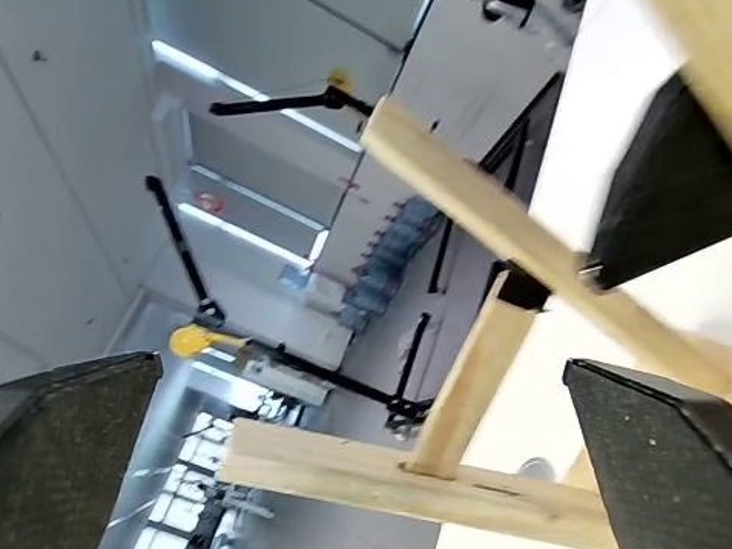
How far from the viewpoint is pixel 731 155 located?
0.336ft

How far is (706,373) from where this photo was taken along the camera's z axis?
21.8 cm

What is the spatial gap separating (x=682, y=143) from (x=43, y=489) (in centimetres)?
13.2

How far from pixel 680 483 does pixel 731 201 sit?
72mm

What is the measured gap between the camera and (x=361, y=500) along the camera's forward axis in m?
0.153

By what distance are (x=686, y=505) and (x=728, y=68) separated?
2.83 inches

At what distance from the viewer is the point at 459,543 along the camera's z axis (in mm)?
403

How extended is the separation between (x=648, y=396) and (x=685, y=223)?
0.054 meters

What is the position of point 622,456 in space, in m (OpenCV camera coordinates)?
(0.044, 0.031, 0.076)

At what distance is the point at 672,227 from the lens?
0.342 feet

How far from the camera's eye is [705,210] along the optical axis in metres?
0.104

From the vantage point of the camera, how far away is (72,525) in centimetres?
6.7

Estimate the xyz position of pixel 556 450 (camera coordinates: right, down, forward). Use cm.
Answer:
(14.7, 13.5, 34.4)

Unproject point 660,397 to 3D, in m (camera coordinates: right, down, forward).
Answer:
(0.044, 0.018, 0.067)

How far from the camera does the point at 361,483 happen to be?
0.500 ft

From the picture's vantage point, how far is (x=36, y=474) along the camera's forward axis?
60mm
